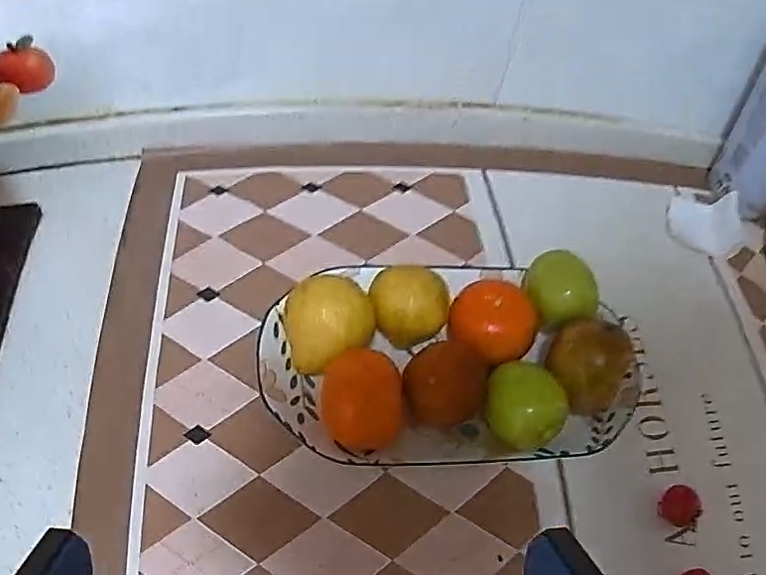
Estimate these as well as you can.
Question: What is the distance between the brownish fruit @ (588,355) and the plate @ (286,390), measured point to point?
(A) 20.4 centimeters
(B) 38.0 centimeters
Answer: A

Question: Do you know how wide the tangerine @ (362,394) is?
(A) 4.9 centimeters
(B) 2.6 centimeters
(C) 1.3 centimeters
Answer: A

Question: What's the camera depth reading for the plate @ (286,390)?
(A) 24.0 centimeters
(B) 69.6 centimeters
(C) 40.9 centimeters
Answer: C

